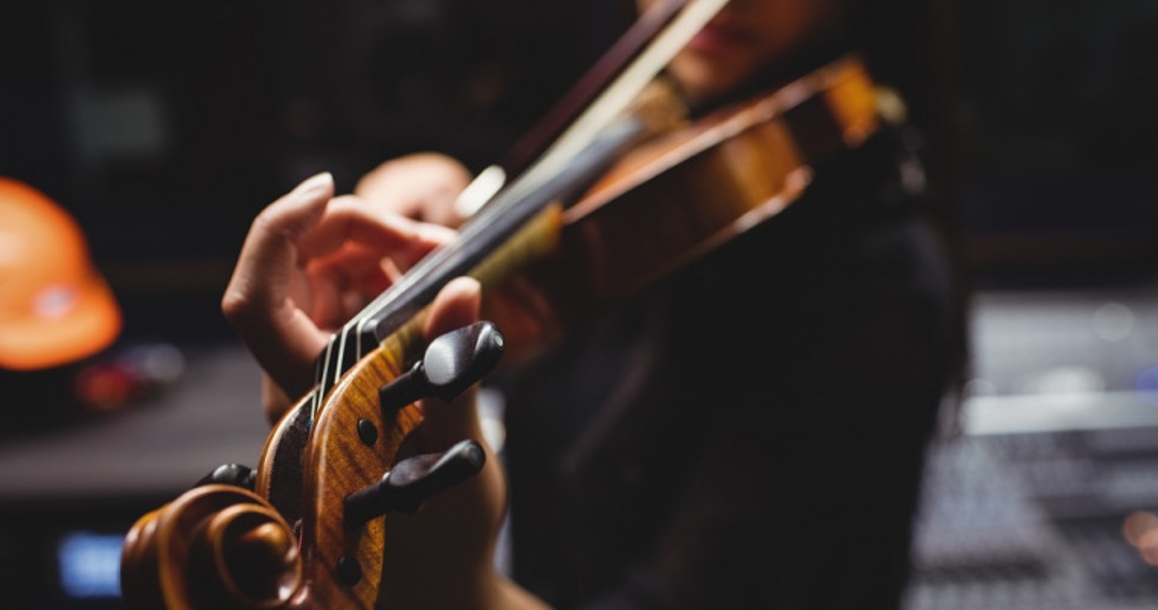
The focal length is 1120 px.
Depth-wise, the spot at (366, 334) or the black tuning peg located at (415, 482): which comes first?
The black tuning peg located at (415, 482).

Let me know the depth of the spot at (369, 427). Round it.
30 centimeters.

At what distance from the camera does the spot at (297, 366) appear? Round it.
34 centimeters.

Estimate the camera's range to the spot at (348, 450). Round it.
29 centimeters.

